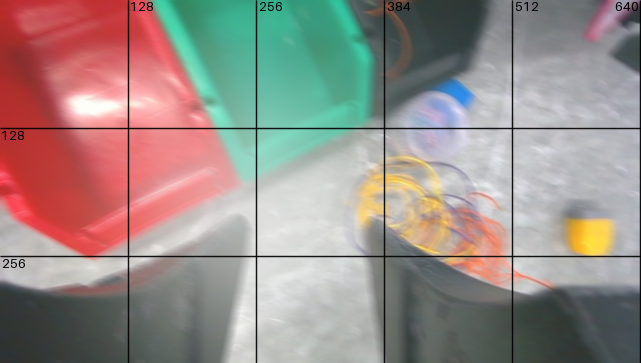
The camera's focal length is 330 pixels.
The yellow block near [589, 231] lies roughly 37.2 centimeters from the fingertips.
